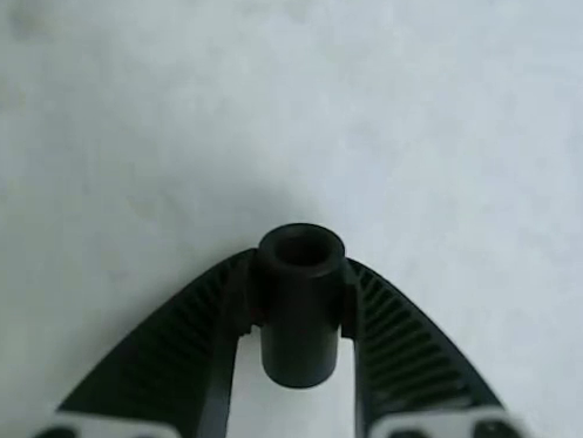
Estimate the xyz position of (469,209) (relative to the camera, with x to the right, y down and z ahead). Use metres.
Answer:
(0.047, -0.002, 0.138)

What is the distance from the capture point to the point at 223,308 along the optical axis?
10.9 cm

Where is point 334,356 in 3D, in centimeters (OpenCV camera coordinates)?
(1.1, 3.4, 13.1)

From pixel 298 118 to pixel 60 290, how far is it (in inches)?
2.86

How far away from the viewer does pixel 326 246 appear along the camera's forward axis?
12.2 cm

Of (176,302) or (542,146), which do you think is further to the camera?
(542,146)

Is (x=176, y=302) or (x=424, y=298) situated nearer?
(x=176, y=302)

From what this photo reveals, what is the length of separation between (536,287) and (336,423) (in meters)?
0.064

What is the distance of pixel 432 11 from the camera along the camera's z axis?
13.6cm

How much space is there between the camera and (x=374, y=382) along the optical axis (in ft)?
0.295

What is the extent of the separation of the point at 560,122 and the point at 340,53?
6.2 centimetres

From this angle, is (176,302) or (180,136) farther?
(180,136)

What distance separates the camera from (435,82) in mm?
136

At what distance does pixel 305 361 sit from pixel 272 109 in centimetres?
6.2

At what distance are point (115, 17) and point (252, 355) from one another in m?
0.092

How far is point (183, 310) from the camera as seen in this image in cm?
11.0

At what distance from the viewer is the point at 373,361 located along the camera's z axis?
95mm

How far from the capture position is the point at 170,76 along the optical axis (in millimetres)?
133

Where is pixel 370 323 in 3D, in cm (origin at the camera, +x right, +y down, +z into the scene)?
(1.6, 2.1, 10.6)

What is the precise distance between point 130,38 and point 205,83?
0.021 meters

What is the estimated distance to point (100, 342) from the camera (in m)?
0.135
